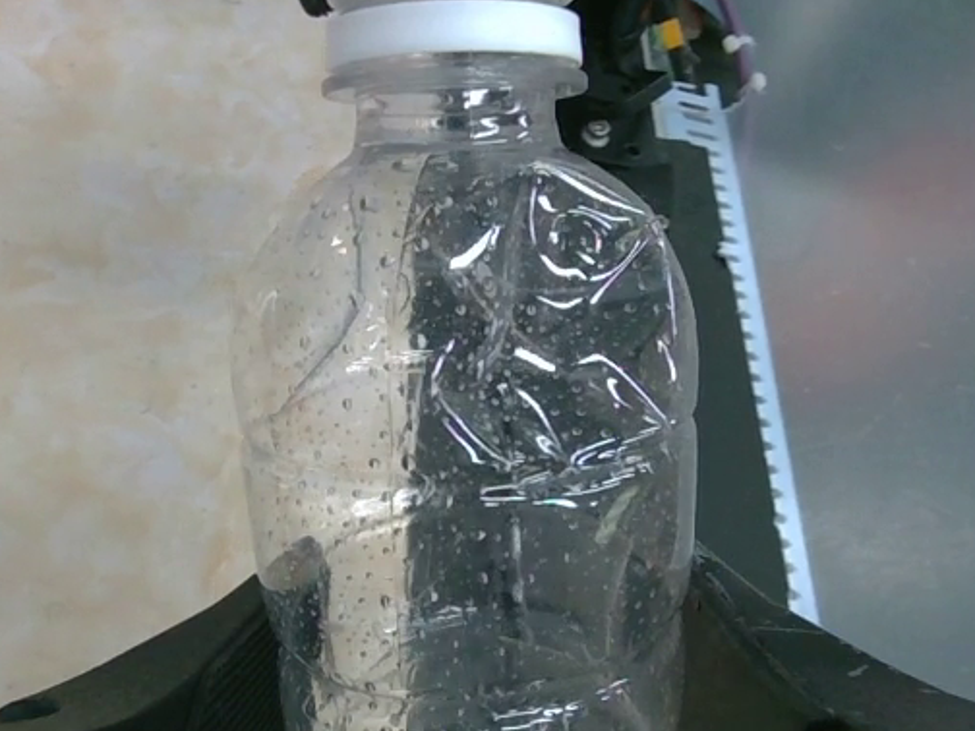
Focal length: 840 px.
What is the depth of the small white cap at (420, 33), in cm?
10.4
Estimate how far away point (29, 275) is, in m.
0.297
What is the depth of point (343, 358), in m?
0.094
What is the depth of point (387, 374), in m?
0.092
